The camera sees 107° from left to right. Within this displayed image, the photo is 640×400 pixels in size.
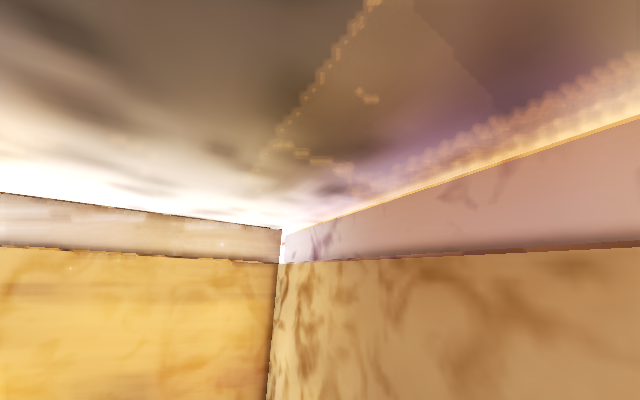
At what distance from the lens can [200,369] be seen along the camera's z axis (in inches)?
6.94

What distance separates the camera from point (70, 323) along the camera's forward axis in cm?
15.0

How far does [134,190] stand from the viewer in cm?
14.4

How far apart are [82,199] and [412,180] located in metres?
0.221

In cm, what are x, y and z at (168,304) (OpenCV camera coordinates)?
(-11.3, 7.8, 17.6)

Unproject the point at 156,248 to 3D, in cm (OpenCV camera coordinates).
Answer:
(-13.2, 3.9, 19.1)

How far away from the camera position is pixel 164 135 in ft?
0.272

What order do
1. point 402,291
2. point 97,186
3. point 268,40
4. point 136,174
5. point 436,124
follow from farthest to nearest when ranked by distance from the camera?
point 97,186 → point 136,174 → point 402,291 → point 436,124 → point 268,40

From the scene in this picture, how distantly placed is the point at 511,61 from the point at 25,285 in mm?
253

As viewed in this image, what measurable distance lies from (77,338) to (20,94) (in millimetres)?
160

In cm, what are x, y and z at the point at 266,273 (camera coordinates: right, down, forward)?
(-4.9, 6.7, 21.6)

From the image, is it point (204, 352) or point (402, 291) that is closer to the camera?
point (402, 291)

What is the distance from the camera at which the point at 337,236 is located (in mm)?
156

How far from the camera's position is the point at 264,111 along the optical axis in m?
0.068

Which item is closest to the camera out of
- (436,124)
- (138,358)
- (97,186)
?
(436,124)

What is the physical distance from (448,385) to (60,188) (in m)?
0.222

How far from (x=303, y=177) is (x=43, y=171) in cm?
13.3

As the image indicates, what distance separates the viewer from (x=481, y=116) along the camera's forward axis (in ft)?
0.217

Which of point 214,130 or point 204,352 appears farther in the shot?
point 204,352

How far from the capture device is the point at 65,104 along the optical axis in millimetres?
69

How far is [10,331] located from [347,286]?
197 mm

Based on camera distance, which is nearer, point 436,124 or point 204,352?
point 436,124

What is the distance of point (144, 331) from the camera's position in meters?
0.166
